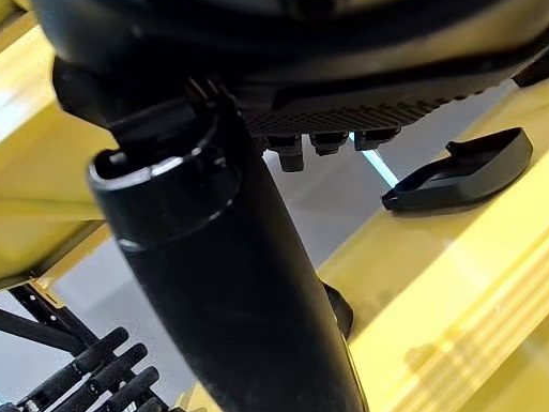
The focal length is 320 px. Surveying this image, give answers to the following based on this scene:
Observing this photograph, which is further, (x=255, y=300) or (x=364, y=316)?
(x=364, y=316)

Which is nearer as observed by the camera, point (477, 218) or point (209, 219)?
point (209, 219)

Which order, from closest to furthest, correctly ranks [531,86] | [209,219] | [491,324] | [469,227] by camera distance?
[209,219] < [491,324] < [469,227] < [531,86]

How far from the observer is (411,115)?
0.232 feet

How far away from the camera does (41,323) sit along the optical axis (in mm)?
580

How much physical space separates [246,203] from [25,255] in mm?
611

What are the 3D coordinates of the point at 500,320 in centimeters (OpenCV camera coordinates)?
(20.6, 10.4, 28.3)

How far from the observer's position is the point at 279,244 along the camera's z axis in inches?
2.64

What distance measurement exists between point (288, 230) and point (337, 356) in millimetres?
36

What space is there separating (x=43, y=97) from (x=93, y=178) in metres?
0.26

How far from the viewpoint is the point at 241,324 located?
0.215 feet

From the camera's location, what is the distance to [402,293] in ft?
1.26

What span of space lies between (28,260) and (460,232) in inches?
26.17

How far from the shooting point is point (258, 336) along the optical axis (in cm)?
6.7

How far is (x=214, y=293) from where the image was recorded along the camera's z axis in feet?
0.21

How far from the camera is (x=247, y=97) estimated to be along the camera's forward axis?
0.204 ft

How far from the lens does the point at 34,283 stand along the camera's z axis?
60.2 centimetres

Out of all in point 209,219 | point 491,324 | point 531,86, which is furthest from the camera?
point 531,86

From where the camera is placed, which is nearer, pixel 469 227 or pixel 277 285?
pixel 277 285

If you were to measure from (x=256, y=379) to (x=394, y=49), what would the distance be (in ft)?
0.23

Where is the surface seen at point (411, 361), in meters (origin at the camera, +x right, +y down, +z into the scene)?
(0.125, 0.142, 0.288)

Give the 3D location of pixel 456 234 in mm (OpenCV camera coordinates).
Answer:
(235, 37, 404)
